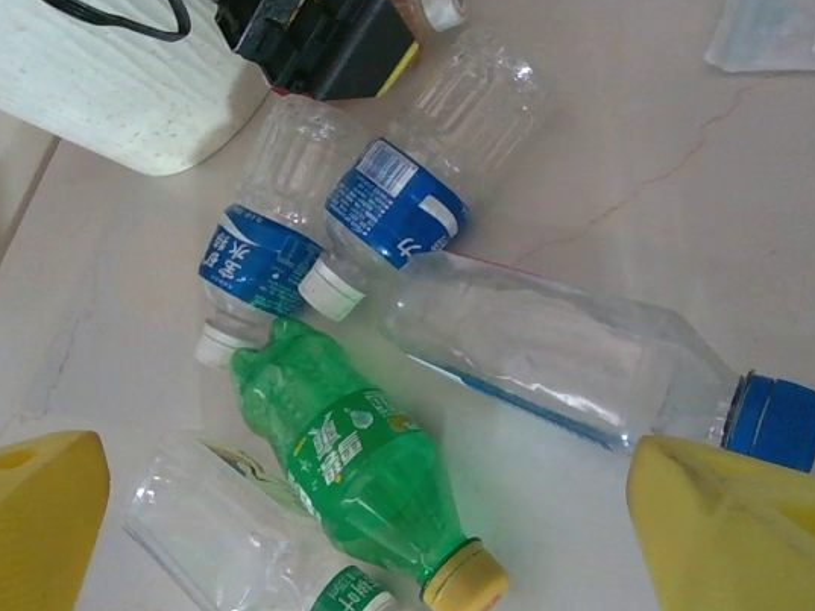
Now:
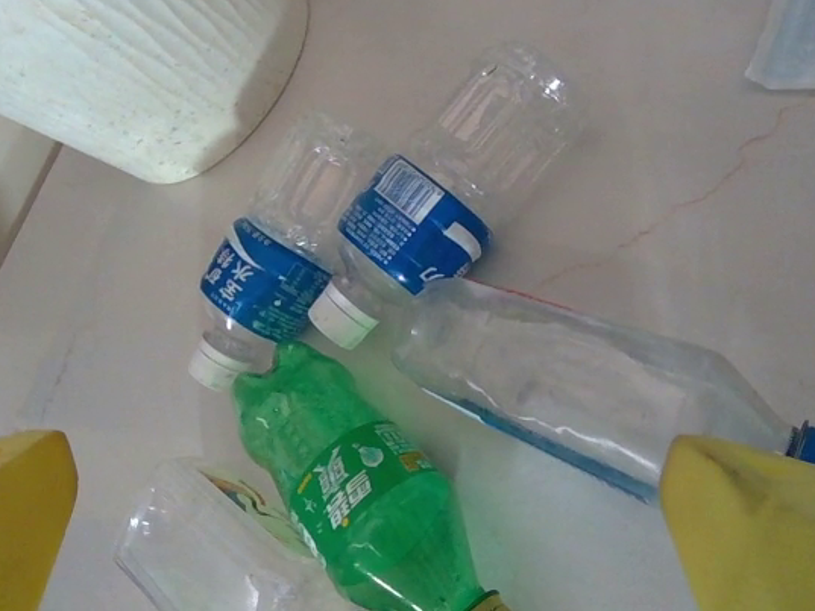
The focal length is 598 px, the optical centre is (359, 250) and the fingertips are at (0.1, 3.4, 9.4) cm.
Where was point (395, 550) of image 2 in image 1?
[384, 505]
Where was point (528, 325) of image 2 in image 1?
[504, 293]
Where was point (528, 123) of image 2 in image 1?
[498, 103]
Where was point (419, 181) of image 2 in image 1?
[396, 158]
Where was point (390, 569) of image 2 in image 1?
[379, 522]
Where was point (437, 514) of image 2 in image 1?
[425, 474]
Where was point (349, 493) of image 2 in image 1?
[342, 452]
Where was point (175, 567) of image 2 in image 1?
[181, 531]
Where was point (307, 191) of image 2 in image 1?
[292, 168]
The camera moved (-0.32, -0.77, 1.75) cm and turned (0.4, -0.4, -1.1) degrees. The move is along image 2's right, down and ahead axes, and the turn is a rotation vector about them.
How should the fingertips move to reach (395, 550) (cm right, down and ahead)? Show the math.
Same point in image 1: (384, 505)
Lens distortion: small
Corrected for the turn = (384, 505) rotated by (-0.4, 0.4, 1.1) degrees = (383, 510)
Disparity in y = 510 − 550 = -40 px
Pixels from centre = 510 − 250 = 260 px
Depth = (focal length × move down − pixels from centre × move ahead) ÷ disparity = (598 × (-0.77) − 260 × 1.75) ÷ (-40) = (-460.46 − 455) ÷ (-40) = -915.46 ÷ (-40) = 22.9 cm
Right of the camera = (x − centre x) × depth ÷ focal length = (395 − 359) × 22.9 ÷ 598 = 1.4 cm
Down from the camera = (y − centre y) × depth ÷ focal length = (550 − 250) × 22.9 ÷ 598 = 11.5 cm
Offset = (right, down, depth) − fingertips = (1.4, 11.5, 22.9) − (0.1, 3.4, 9.4) = (1.3, 8.1, 13.5) cm
Between the fingers? no
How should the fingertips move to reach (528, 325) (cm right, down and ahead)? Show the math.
Same point in image 1: (504, 293)
Lens distortion: small
Corrected for the turn = (504, 293) rotated by (-0.4, 0.4, 1.1) degrees = (508, 300)
Disparity in y = 300 − 325 = -25 px
Pixels from centre = 300 − 250 = 50 px
Depth = (focal length × move down − pixels from centre × move ahead) ÷ disparity = (598 × (-0.77) − 50 × 1.75) ÷ (-25) = (-460.46 − 87.5) ÷ (-25) = -547.96 ÷ (-25) = 21.9 cm
Right of the camera = (x − centre x) × depth ÷ focal length = (528 − 359) × 21.9 ÷ 598 = 6.2 cm
Down from the camera = (y − centre y) × depth ÷ focal length = (325 − 250) × 21.9 ÷ 598 = 2.7 cm
Offset = (right, down, depth) − fingertips = (6.2, 2.7, 21.9) − (0.1, 3.4, 9.4) = (6.1, -0.7, 12.5) cm
Between the fingers? no
